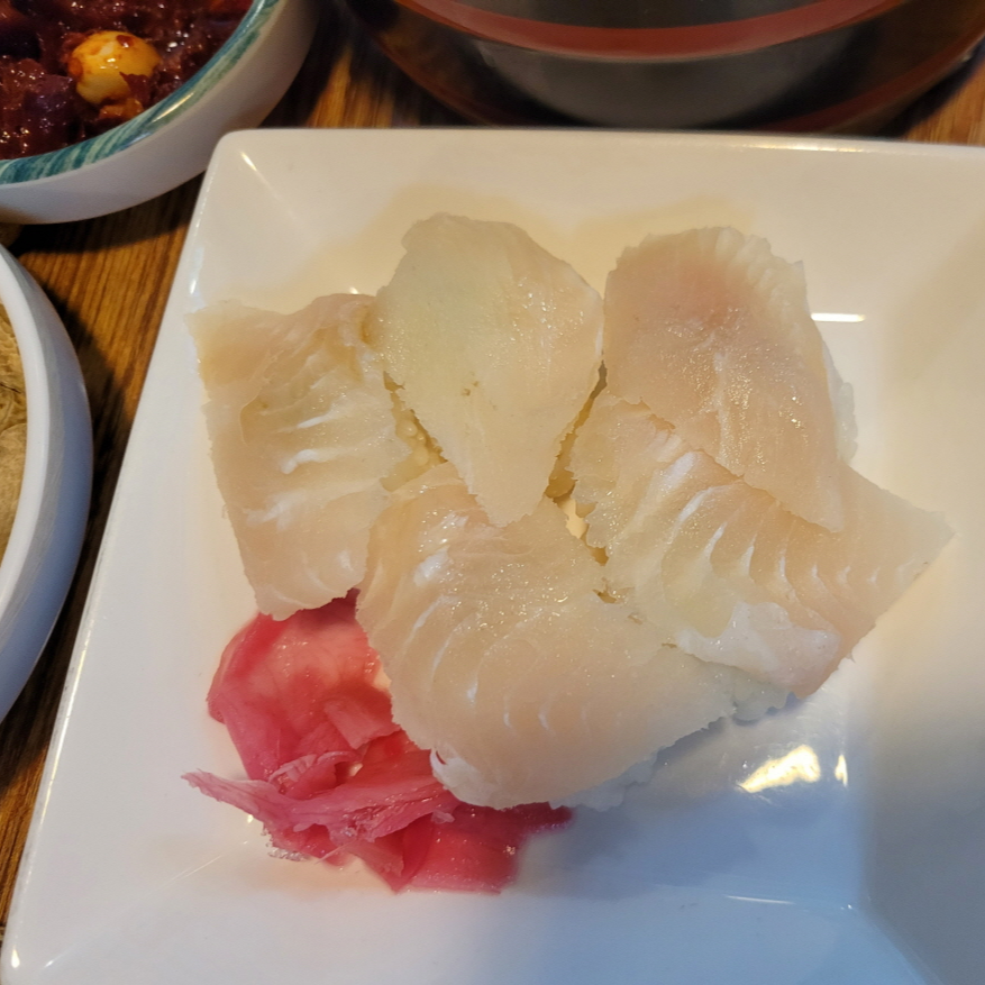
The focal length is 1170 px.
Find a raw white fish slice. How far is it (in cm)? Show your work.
Location: (520, 653)
Endpoints: (372, 538), (655, 750)
Size in the image = sqrt((655 - 372)**2 + (750 - 538)**2) = 354 px
Real size ~ 7.2 cm
Depth = focal length * real size / size in the image = 1170 * 7.2 / 354 = 23.8 cm
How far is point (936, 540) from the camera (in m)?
0.24
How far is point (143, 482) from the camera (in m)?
0.27
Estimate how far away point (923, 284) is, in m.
0.27
